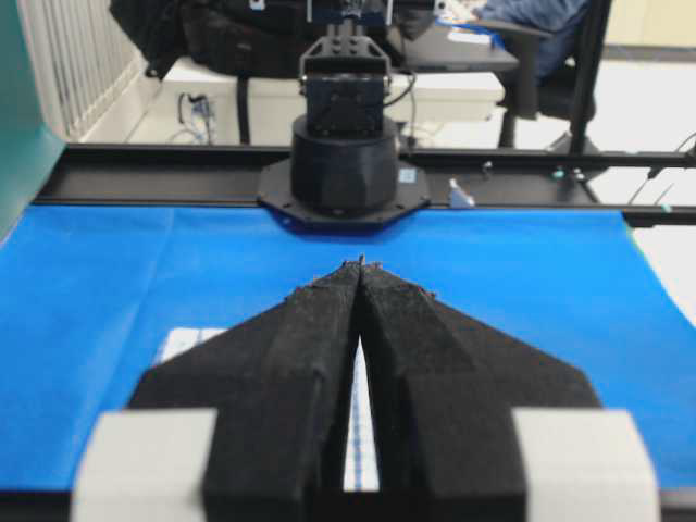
what depth is the surface at (425,281) at
A: 14.0 inches
B: 27.5 inches
B: 27.5 inches
Of the surface at (72,368) and the surface at (610,280), which has the smaller depth?
A: the surface at (72,368)
B: the surface at (610,280)
A: the surface at (72,368)
hey which is further back, the surface at (679,306) or the surface at (301,144)
A: the surface at (301,144)
B: the surface at (679,306)
A: the surface at (301,144)
If I'm looking through this camera, how far away is the surface at (287,206)?
A: 31.9 inches
B: 45.8 inches
A: 31.9 inches
Estimate the distance from the camera to the surface at (53,273).
A: 14.9 inches
B: 51.7 inches
C: 8.0 inches
D: 27.7 inches
D: 27.7 inches
Report the point-to-point distance between the surface at (679,306) and the surface at (301,144).
A: 16.6 inches
B: 35.4 inches
A: 16.6 inches
Any idea how far the surface at (610,280) is from the surface at (53,273)?
A: 14.8 inches
B: 33.7 inches
C: 22.3 inches
C: 22.3 inches
